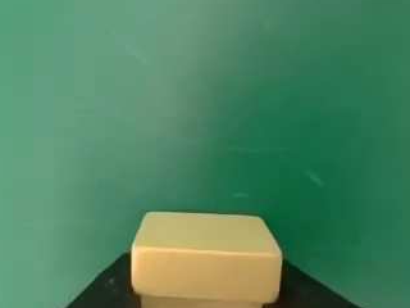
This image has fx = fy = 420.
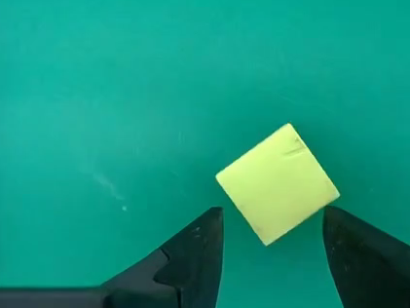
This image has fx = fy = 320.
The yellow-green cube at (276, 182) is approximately 3.1 centimeters in width.
